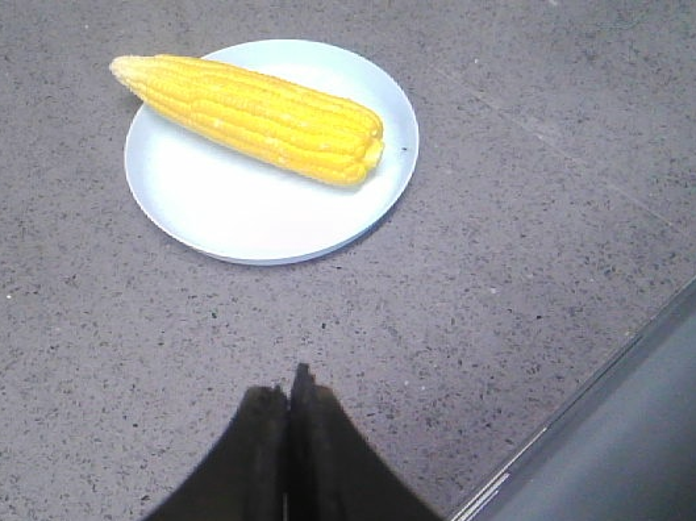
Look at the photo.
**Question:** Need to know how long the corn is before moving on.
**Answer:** 180 mm

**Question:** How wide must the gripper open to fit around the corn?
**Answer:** 47 mm

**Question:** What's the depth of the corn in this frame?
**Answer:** 368 mm

